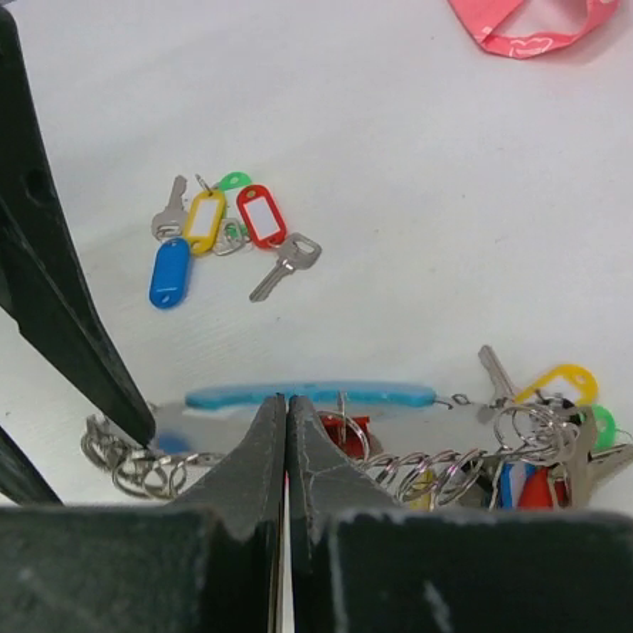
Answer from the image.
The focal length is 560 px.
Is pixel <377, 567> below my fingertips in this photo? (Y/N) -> Y.
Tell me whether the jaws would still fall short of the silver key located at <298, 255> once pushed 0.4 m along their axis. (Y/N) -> N
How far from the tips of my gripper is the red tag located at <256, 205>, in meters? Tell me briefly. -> The fingertips are 0.220 m from the red tag located at <256, 205>.
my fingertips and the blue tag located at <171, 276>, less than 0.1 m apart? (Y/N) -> N
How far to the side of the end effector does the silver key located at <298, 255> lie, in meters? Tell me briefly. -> Roughly 0.004 m to the right for the silver key located at <298, 255>.
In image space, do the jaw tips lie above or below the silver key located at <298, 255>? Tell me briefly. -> The jaw tips appear below the silver key located at <298, 255> in the frame.
